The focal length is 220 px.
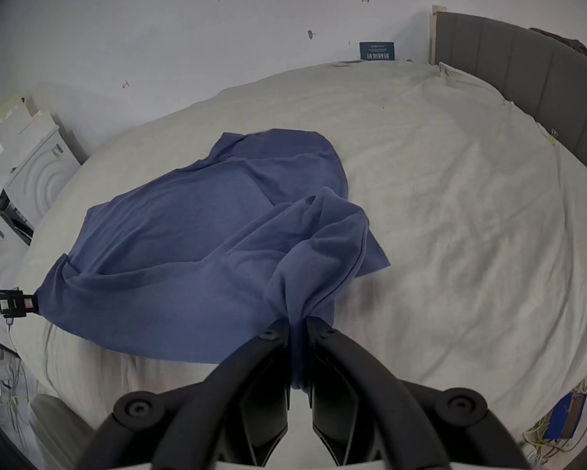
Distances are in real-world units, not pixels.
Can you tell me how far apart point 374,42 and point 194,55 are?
33.04 inches

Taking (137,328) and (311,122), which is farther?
(311,122)

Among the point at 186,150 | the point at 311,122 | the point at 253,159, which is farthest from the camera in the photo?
the point at 186,150

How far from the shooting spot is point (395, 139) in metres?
0.342

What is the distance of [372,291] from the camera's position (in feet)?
0.700

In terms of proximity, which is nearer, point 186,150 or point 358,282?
point 358,282

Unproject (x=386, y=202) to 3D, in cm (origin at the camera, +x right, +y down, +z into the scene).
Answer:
(12.6, -4.4, 27.4)

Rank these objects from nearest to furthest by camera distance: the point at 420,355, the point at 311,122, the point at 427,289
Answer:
the point at 420,355 → the point at 427,289 → the point at 311,122

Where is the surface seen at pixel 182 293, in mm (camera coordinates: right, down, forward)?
(-135, 72, 236)

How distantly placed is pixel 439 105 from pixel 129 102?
4.609 ft

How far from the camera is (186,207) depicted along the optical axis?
0.324 m

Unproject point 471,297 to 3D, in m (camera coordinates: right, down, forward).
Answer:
(0.192, 0.070, 0.178)

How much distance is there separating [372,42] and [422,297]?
1097 millimetres

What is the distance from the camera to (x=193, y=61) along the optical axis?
2.397 feet

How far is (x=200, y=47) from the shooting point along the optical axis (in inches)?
26.79

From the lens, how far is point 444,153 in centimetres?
30.0

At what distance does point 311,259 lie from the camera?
0.134 metres

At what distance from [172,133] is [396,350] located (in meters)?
0.790

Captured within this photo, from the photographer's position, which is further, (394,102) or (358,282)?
(394,102)

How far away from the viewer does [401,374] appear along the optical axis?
0.159 meters

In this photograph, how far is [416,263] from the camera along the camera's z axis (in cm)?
21.9

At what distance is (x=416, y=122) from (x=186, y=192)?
0.468 m

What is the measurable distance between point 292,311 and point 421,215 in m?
0.226
